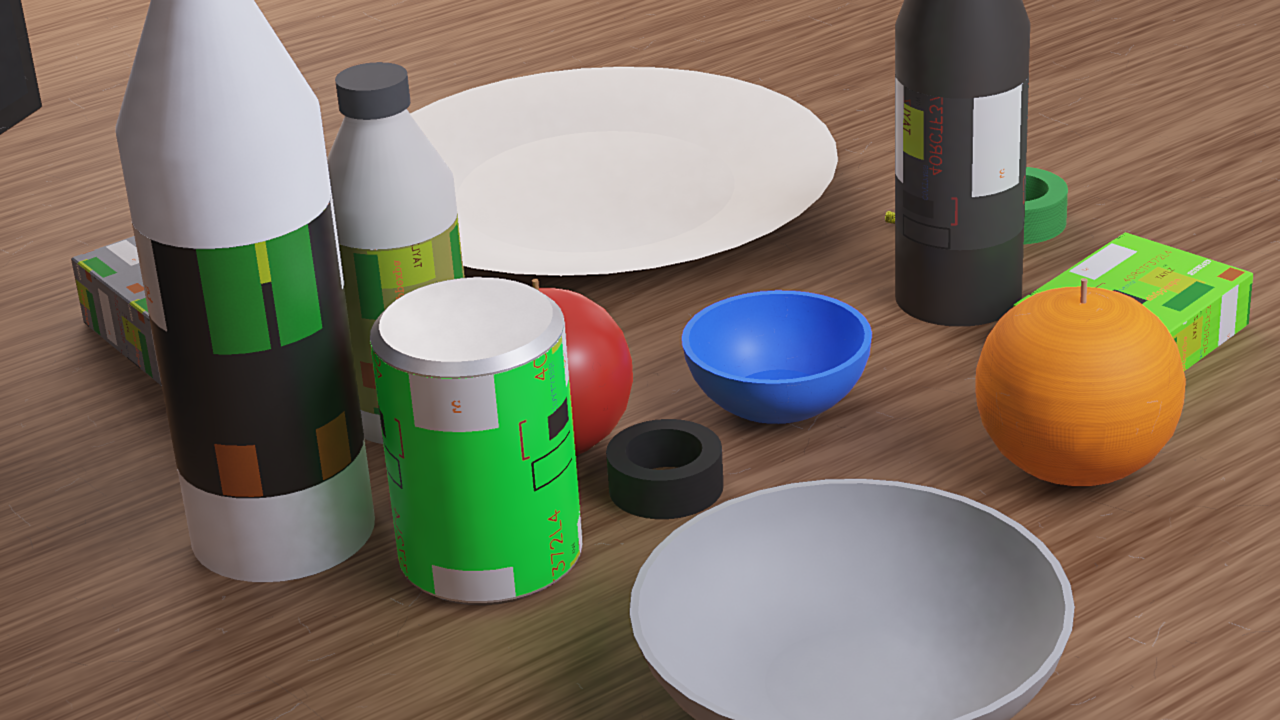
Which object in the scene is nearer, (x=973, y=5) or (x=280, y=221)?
(x=280, y=221)

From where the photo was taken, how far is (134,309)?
1055 mm

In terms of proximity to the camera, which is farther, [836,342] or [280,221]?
[836,342]

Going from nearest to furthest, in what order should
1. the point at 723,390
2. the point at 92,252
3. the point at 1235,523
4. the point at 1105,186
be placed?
the point at 1235,523, the point at 723,390, the point at 92,252, the point at 1105,186

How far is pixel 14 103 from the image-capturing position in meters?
1.096

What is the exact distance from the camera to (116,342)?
1.091 metres

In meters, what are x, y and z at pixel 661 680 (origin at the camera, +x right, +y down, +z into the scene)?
(0.007, 0.110, 0.791)

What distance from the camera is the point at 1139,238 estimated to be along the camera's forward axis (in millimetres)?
1077

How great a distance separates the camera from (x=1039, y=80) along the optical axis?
1313 millimetres

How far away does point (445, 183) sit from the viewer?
0.966 m

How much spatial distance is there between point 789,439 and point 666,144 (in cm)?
30.8

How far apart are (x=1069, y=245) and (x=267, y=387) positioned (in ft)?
1.453

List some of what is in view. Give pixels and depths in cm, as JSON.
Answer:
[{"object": "bowl", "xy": [777, 352], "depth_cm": 104.0}]

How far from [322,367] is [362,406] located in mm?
115

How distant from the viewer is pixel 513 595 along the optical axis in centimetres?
89.3

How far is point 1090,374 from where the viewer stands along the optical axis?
0.901m

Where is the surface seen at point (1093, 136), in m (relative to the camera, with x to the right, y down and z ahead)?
(0.245, -0.121, 1.243)

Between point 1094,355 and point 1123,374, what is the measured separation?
0.044 ft
